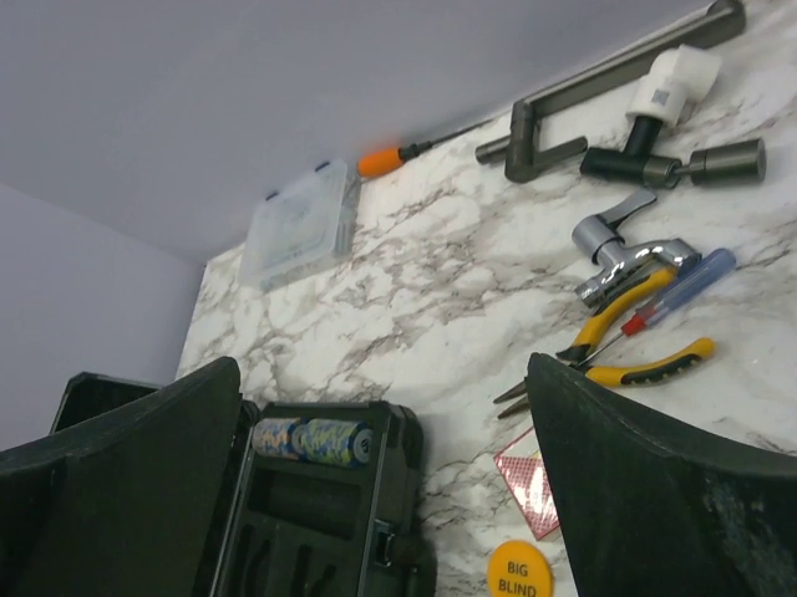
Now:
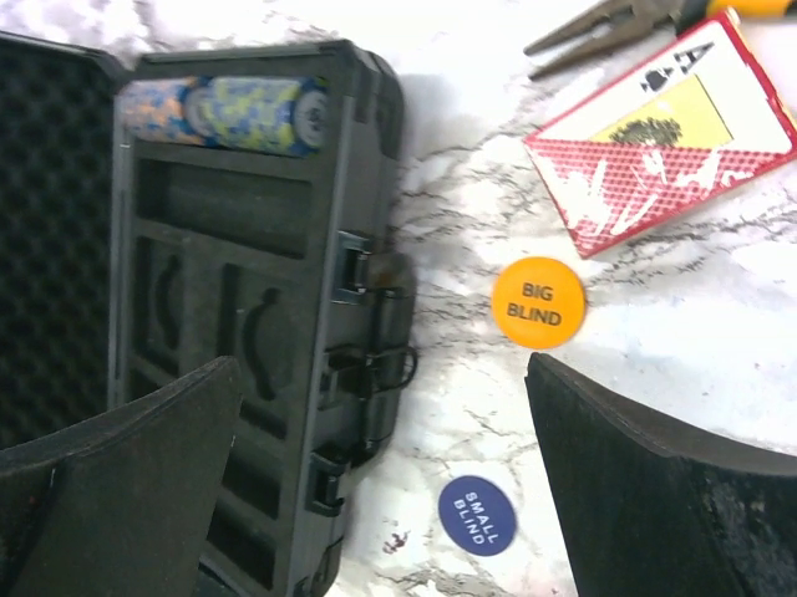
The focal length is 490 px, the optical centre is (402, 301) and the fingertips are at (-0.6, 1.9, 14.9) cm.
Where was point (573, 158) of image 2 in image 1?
[522, 469]
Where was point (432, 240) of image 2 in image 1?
[446, 529]
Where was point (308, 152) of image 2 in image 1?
[359, 466]
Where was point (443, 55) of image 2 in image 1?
[449, 403]
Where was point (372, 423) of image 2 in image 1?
out of view
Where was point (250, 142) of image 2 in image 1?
[326, 459]
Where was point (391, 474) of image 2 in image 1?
out of view
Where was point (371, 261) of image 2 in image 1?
[396, 542]
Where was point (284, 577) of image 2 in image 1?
out of view
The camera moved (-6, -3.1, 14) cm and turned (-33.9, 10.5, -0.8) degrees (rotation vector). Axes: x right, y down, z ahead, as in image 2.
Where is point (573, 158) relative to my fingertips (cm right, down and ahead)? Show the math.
Same point in image 1: (522, 469)
Lens distortion: small
Without the rotation = (522, 469) rotated by (33.9, -10.5, 0.8) degrees = (426, 170)
Disparity in x = 426 - 573 = -147 px
Pixels from centre = 426 - 402 = 24 px
Depth = (focal length * move right - pixels from centre * move ahead) / disparity = (490 * (-6) - 24 * 14) / (-147) = (-2940 - 336) / (-147) = -3276 / (-147) = 22.3 cm
Right of the camera = (x - centre x) * depth / focal length = (573 - 402) * 22.3 / 490 = 7.8 cm
Down from the camera = (y - centre y) * depth / focal length = (158 - 301) * 22.3 / 490 = -6.5 cm
Offset = (right, down, depth) - fingertips = (7.8, -6.5, 22.3) - (-0.6, 1.9, 14.9) = (8.4, -8.4, 7.4) cm
Would the fingertips close on that exact spot? no
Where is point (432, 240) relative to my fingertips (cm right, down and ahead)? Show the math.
Same point in image 1: (446, 529)
Lens distortion: small
Without the rotation = (446, 529) rotated by (33.9, -10.5, 0.8) degrees = (352, 223)
Disparity in x = 352 - 432 = -80 px
Pixels from centre = 352 - 402 = -50 px
Depth = (focal length * move right - pixels from centre * move ahead) / disparity = (490 * (-6) - (-50) * 14) / (-80) = (-2940 - (-700)) / (-80) = -2240 / (-80) = 28.0 cm
Right of the camera = (x - centre x) * depth / focal length = (432 - 402) * 28.0 / 490 = 1.7 cm
Down from the camera = (y - centre y) * depth / focal length = (240 - 301) * 28.0 / 490 = -3.5 cm
Offset = (right, down, depth) - fingertips = (1.7, -3.5, 28.0) - (-0.6, 1.9, 14.9) = (2.3, -5.4, 13.1) cm
Would the fingertips close on that exact spot? no
